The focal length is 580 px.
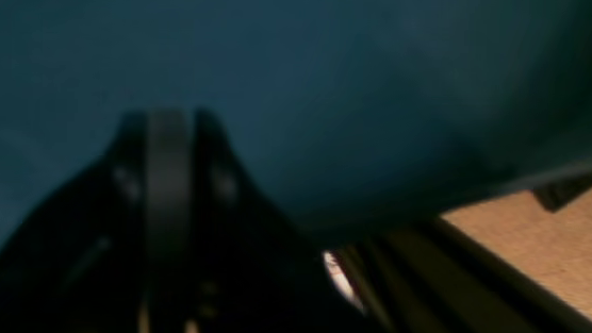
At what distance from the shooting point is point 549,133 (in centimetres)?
17.3

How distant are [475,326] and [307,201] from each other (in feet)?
0.384

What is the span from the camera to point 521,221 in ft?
3.208

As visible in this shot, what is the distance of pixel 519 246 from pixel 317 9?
90.4cm

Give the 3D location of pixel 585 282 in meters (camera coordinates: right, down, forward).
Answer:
(0.437, 0.184, 1.005)

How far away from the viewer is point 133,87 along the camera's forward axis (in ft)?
0.525

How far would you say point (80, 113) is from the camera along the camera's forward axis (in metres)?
0.160

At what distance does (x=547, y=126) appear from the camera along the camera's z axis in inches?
6.79

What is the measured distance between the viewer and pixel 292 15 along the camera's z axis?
0.161m

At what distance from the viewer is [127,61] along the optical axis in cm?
15.9

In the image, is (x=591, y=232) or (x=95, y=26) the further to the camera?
(x=591, y=232)

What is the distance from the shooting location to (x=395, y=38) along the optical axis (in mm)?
164

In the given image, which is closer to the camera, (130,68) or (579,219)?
(130,68)

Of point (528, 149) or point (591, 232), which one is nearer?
point (528, 149)

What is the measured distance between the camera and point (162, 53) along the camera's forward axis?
0.159 meters

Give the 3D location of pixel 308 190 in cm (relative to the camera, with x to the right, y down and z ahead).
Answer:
(0.3, 0.7, 17.1)

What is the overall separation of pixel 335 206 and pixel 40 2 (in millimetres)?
102

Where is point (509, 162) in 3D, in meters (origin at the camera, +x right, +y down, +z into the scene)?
(0.056, -0.001, 0.175)

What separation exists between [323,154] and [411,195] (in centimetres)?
2.9

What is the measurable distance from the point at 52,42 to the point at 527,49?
12.7cm
